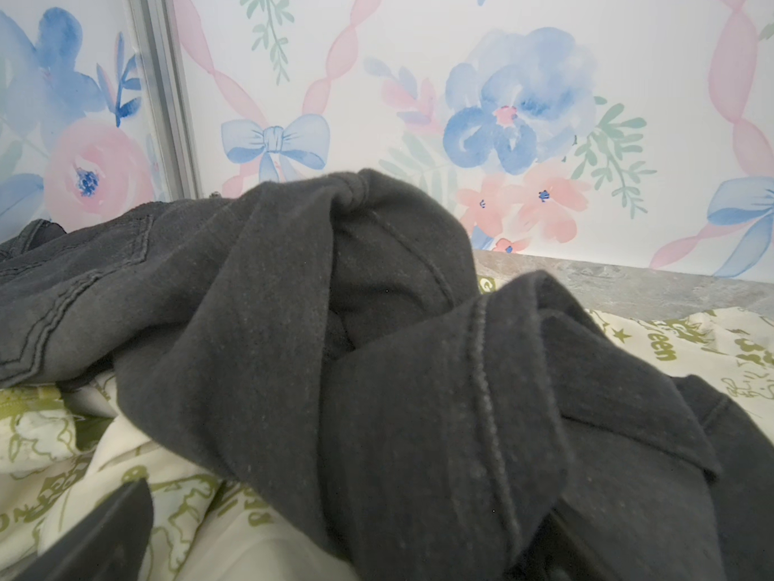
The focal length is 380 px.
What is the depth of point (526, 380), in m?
0.07
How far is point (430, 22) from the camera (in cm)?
38.9
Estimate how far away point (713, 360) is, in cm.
25.3
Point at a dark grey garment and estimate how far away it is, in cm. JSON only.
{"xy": [410, 409], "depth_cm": 8.6}
